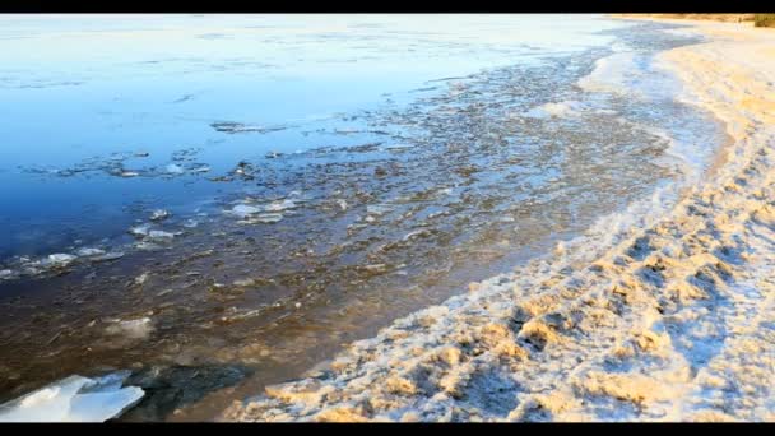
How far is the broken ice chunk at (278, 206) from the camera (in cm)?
779.7
